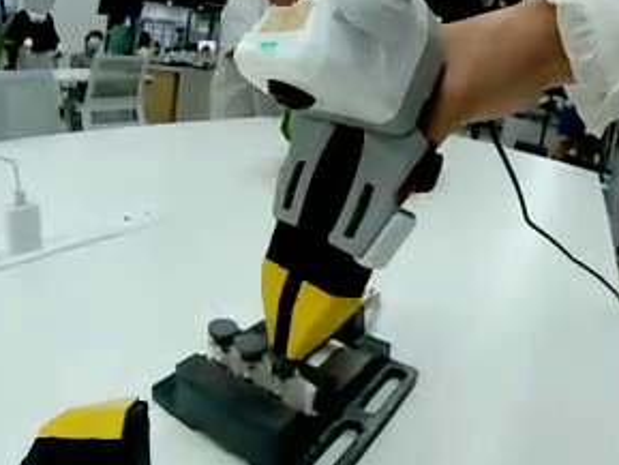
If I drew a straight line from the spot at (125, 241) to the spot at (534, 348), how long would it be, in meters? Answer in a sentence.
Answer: A straight line from the spot at (125, 241) to the spot at (534, 348) would be 0.460 meters long.
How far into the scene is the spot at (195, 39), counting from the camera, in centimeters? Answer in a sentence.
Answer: The spot at (195, 39) appears at a camera distance of 598.7 centimeters.
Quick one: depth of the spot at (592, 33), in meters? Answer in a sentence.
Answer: The estimated depth of the spot at (592, 33) from the camera is 0.176 meters.
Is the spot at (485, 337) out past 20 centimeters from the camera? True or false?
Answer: True
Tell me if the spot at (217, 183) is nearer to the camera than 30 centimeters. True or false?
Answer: False
